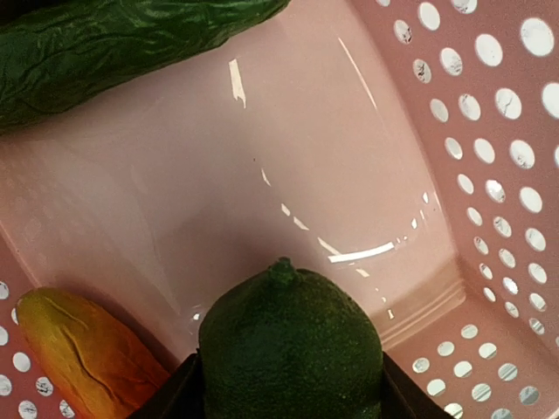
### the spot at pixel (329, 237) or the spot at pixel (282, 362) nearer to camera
The spot at pixel (282, 362)

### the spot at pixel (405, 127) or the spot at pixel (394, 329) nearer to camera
The spot at pixel (405, 127)

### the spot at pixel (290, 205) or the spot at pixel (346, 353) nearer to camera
The spot at pixel (346, 353)

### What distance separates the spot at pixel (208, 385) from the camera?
~2.8 inches

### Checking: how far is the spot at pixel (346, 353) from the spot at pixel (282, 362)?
~0.7 inches

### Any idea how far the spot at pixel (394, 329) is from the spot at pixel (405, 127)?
~3.8 inches

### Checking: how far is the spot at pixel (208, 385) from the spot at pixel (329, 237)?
~2.9 inches

